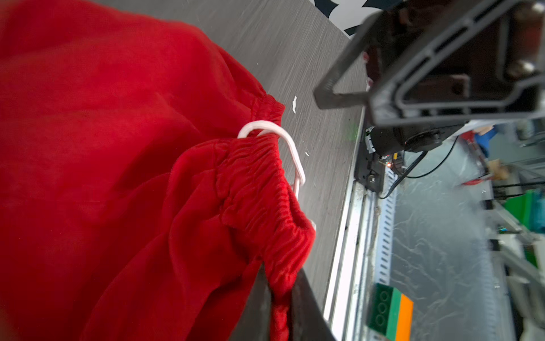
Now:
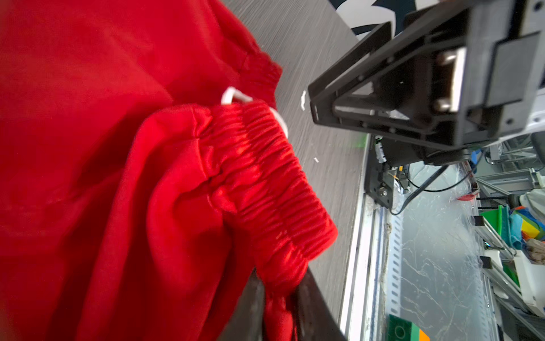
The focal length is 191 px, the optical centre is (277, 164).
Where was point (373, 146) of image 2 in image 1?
[363, 139]
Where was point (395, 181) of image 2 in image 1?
[388, 168]
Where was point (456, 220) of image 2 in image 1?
[461, 204]
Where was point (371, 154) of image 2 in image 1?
[362, 146]
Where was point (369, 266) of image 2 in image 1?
[358, 242]
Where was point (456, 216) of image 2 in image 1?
[460, 200]
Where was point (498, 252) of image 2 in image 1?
[513, 236]
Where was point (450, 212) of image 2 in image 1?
[454, 197]
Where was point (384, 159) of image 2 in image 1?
[373, 150]
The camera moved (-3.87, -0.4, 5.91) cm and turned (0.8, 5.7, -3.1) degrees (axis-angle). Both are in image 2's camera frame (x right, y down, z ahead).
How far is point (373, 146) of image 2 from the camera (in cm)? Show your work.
Match in image 1: (363, 139)
Lens distortion: small
Corrected for the turn = (363, 139) rotated by (-0.8, -5.7, 3.1) degrees = (342, 147)
Parallax in x = 342 - 373 = -31 px
Pixels from centre = 342 - 277 = 65 px
Depth = (focal length * move right - pixels from centre * move ahead) / parallax = (191 * (-3.87) - 65 * 5.91) / (-31) = (-739.17 - 384.15) / (-31) = -1123.32 / (-31) = 36.2 cm
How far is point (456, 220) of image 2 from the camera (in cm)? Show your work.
Match in image 1: (461, 204)
Lens distortion: small
Corrected for the turn = (461, 204) rotated by (-0.8, -5.7, 3.1) degrees = (426, 212)
Parallax in x = 426 - 456 = -30 px
Pixels from centre = 426 - 277 = 149 px
Depth = (focal length * move right - pixels from centre * move ahead) / parallax = (191 * (-3.87) - 149 * 5.91) / (-30) = (-739.17 - 880.59) / (-30) = -1619.76 / (-30) = 54.0 cm
